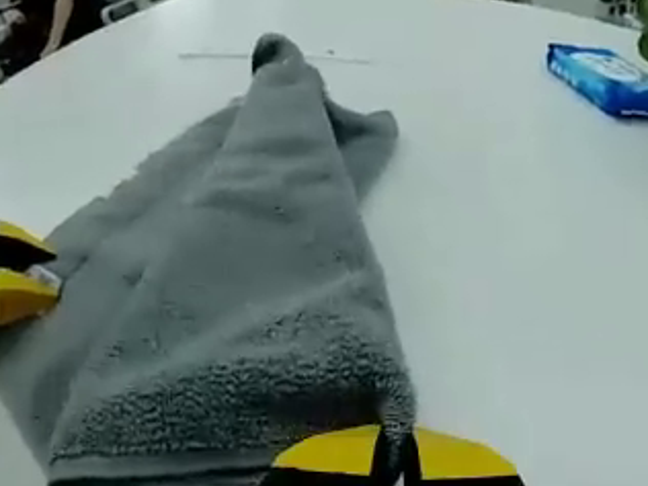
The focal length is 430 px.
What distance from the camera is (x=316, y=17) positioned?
2.305 ft

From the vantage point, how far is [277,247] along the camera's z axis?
0.582ft

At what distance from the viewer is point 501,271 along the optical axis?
231mm

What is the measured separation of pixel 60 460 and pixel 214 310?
0.288 ft

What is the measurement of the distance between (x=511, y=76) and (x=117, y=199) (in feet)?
1.46

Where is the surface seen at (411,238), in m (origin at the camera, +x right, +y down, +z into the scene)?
(0.052, -0.002, 0.256)

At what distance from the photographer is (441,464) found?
8.7 cm

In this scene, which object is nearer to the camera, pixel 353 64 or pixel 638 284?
pixel 638 284

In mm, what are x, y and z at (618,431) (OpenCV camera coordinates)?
(129, 88, 149)

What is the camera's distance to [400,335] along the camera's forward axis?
0.21 metres

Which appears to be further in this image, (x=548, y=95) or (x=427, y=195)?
(x=548, y=95)

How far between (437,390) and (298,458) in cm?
10.7

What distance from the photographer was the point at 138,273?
229mm

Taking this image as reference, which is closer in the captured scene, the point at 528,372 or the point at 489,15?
the point at 528,372

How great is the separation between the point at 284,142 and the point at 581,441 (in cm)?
20.5

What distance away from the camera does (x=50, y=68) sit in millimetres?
656

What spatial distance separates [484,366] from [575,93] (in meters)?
0.40

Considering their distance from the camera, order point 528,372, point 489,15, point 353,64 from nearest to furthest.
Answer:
point 528,372
point 353,64
point 489,15

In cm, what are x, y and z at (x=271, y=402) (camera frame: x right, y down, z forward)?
(-1.7, 4.9, 12.6)

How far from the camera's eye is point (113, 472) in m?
0.12

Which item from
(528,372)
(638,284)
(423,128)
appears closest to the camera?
(528,372)

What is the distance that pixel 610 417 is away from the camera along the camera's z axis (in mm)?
155

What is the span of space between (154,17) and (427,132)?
0.83 meters
